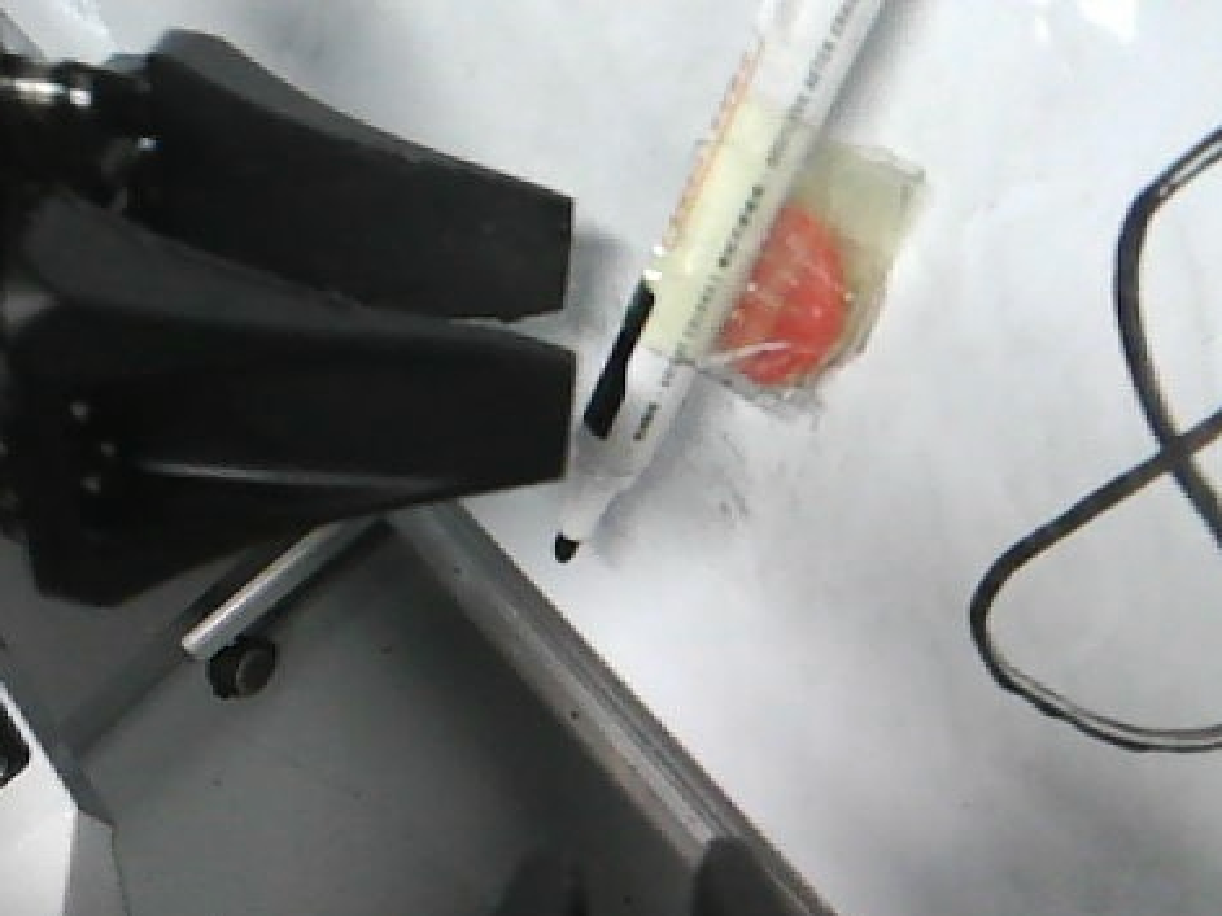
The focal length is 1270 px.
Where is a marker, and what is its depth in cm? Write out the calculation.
Location: (790, 79)
Endpoints: (658, 249), (739, 290)
Apparent size = √((739 − 658)² + (290 − 249)²) = 91 px
Real size ≈ 1.5 cm
Depth = focal length × real size ÷ apparent size = 1270 × 1.5 ÷ 91 = 20.9 cm
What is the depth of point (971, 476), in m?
0.204
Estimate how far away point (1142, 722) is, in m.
0.192
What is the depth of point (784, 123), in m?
0.201
